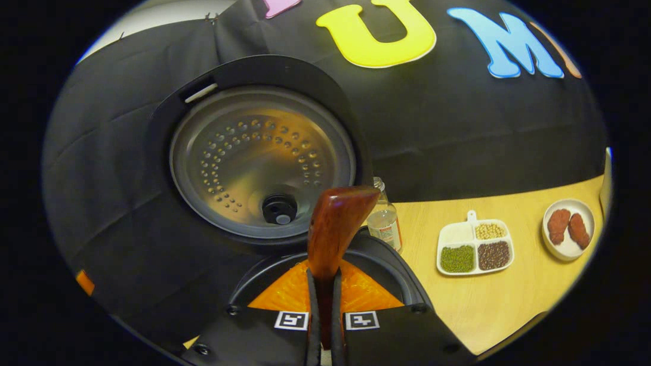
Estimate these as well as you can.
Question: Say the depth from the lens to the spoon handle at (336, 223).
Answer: Looks like 8.9cm.

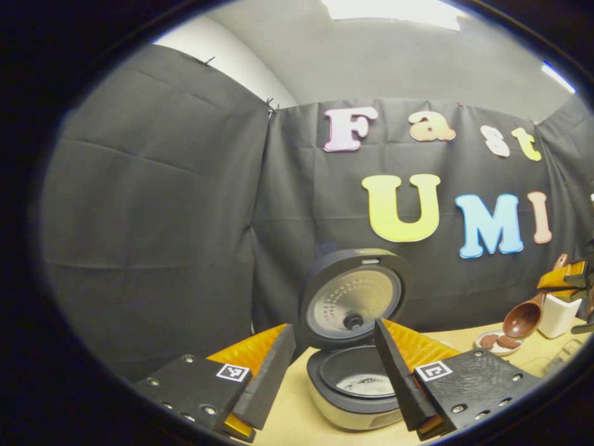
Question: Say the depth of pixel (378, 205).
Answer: Looks like 78.9cm.

